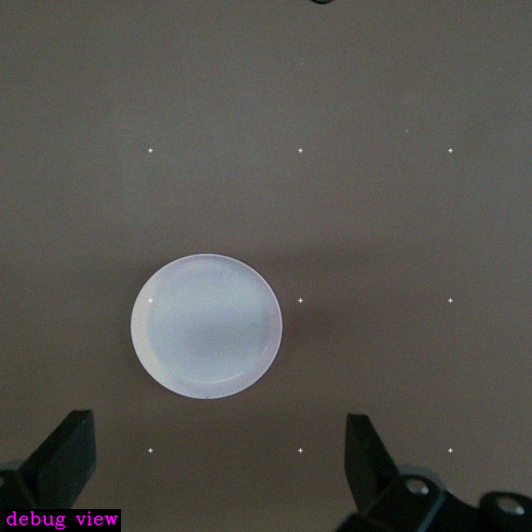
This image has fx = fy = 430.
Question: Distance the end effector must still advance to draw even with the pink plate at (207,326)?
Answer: 376 millimetres

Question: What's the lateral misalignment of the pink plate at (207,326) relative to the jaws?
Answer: left: 42 millimetres

